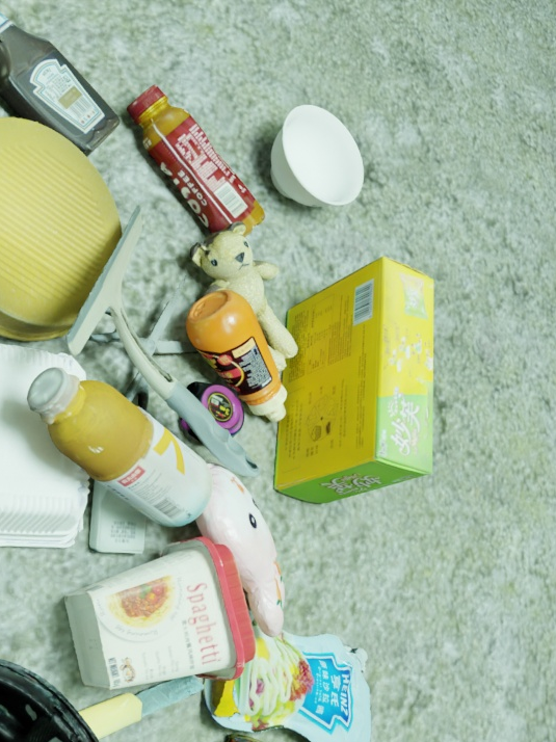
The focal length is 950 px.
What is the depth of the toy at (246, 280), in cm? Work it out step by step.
Endpoints: (205, 241), (296, 355)
Physical span ≈ 14.7 cm
Span in pixels = √((296 - 205)² + (355 - 241)²) = 146 px
Depth = focal length · physical span / span in pixels = 950 · 14.7 / 146 = 95.7 cm
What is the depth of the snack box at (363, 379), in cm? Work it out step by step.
Endpoints: (355, 270), (355, 494)
Physical span ≈ 22.2 cm
Span in pixels = 494 - 270 = 224 px
Depth = focal length · physical span / span in pixels = 950 · 22.2 / 224 = 94.2 cm
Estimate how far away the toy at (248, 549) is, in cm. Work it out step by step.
Endpoints: (211, 464), (279, 635)
Physical span ≈ 16.6 cm
Span in pixels = √((279 - 211)² + (635 - 464)²) = 184 px
Depth = focal length · physical span / span in pixels = 950 · 16.6 / 184 = 85.7 cm
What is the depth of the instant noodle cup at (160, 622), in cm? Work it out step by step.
Endpoints: (72, 641), (245, 598)
Physical span ≈ 14.7 cm
Span in pixels = √((245 - 72)² + (641 - 598)²) = 178 px
Depth = focal length · physical span / span in pixels = 950 · 14.7 / 178 = 78.5 cm
